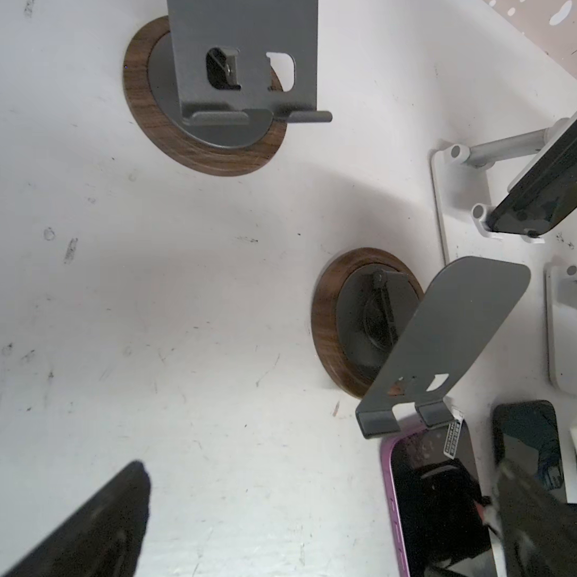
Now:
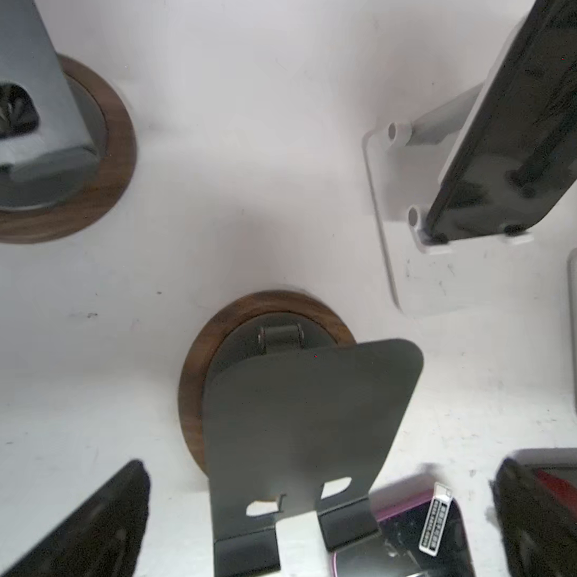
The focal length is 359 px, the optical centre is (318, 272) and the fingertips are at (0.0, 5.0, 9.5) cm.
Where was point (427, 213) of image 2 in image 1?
[493, 210]
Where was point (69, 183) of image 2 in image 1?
[253, 135]
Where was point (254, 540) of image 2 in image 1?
[383, 415]
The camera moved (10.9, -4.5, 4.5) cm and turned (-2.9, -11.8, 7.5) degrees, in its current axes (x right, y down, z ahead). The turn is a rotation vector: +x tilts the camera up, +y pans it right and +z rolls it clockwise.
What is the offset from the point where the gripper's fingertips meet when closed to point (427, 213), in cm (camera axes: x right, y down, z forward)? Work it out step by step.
Same point in image 1: (493, 210)
Lens distortion: small
Without the rotation = (493, 210) rotated by (2.9, 11.8, -7.5) degrees = (586, 150)
Disparity in x = 586 - 427 = 159 px
Pixels from centre = 586 - 318 = 268 px
Depth = (focal length * move right - pixels from centre * move ahead) / disparity = (359 * 10.9 - 268 * 4.5) / 159 = (3913.1 - 1206) / 159 = 2707.1 / 159 = 17.0 cm
Right of the camera ~ 5.2 cm
Down from the camera ~ -2.6 cm
Offset = (right, down, depth) - fingertips = (5.2, -2.6, 17.0) - (0.0, 5.0, 9.5) = (5.2, -7.6, 7.5) cm
Is that point where the fingertips would close? no
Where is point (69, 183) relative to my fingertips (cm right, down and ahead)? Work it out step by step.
Same point in image 1: (253, 135)
Lens distortion: small
Without the rotation = (253, 135) rotated by (2.9, 11.8, -7.5) degrees = (308, 122)
Disparity in x = 308 - 69 = 239 px
Pixels from centre = 308 - 318 = -10 px
Depth = (focal length * move right - pixels from centre * move ahead) / disparity = (359 * 10.9 - (-10) * 4.5) / 239 = (3913.1 - (-45)) / 239 = 3958.1 / 239 = 16.6 cm
Right of the camera ~ -11.6 cm
Down from the camera ~ -3.8 cm
Offset = (right, down, depth) - fingertips = (-11.6, -3.8, 16.6) - (0.0, 5.0, 9.5) = (-11.6, -8.8, 7.1) cm
Is that point where the fingertips would close? no
